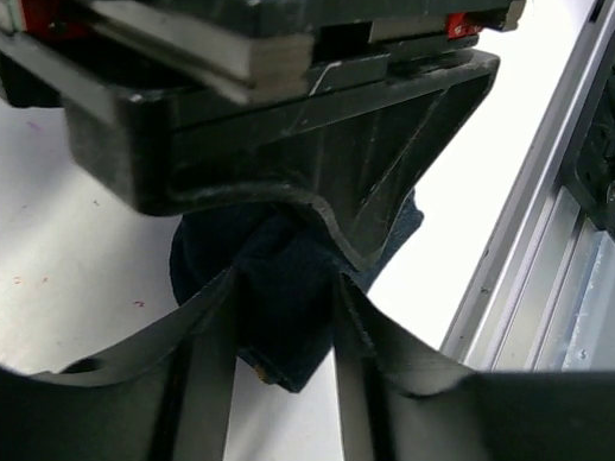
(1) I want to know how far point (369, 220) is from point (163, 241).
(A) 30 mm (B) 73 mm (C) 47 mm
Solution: B
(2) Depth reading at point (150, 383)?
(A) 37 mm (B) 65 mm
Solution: B
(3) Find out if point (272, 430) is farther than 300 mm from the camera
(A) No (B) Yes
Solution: A
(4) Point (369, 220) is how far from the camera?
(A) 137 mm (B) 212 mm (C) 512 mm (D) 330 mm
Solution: A
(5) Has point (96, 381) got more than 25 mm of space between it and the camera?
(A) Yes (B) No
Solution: A
